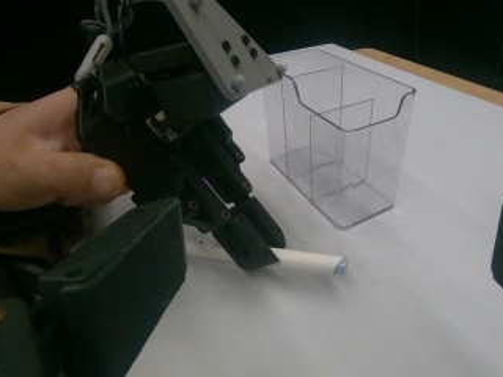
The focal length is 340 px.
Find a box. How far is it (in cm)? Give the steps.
Position in the image: (337, 107)
Edges: (318, 208), (345, 61)
Span in the image = √((345 - 318)² + (208 - 61)²) = 149 px
Actual span ≈ 12.5 cm
Distance = focal length · actual span / span in the image = 340 · 12.5 / 149 = 28.5 cm
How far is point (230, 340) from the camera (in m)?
0.19
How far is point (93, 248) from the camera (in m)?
0.06
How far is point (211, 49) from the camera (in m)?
0.15
